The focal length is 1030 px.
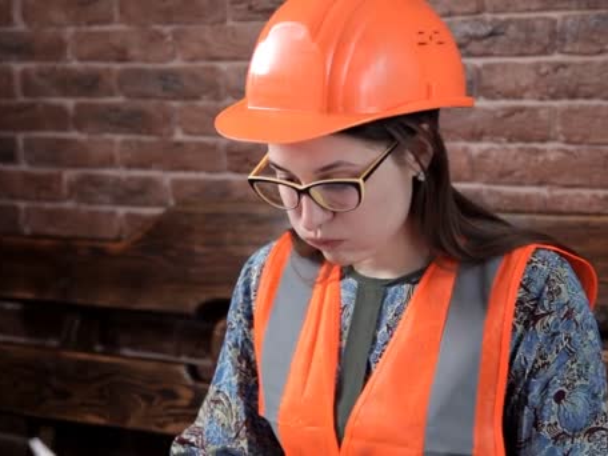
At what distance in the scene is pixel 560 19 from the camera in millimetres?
2059

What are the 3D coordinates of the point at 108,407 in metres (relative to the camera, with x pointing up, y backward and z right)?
(-0.44, -2.52, -0.48)

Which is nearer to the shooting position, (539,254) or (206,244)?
(539,254)

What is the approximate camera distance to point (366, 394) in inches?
56.5

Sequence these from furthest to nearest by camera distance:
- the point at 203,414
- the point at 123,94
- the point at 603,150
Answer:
the point at 123,94 > the point at 603,150 > the point at 203,414

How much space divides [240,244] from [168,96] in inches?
17.2

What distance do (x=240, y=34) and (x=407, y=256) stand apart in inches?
42.0

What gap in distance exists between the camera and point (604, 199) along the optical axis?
2083 millimetres

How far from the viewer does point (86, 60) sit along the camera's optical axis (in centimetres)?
260

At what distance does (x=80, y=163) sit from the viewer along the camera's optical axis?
8.74 ft

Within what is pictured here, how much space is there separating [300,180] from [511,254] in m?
0.33

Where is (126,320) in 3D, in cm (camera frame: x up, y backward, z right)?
(-24, -270, -47)

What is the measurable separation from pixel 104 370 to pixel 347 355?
1177 millimetres

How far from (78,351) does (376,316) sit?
135 cm

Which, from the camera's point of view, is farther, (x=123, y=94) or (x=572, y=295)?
(x=123, y=94)

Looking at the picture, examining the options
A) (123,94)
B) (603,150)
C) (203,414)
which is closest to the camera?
(203,414)

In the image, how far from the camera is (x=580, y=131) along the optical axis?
2.07 meters

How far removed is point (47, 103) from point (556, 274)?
5.51 feet

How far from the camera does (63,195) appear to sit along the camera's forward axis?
107 inches

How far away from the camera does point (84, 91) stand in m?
2.62

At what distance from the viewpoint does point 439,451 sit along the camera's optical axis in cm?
139

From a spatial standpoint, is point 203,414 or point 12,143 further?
point 12,143

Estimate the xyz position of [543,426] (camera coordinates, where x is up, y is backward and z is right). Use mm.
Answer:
(-262, -1360, 317)
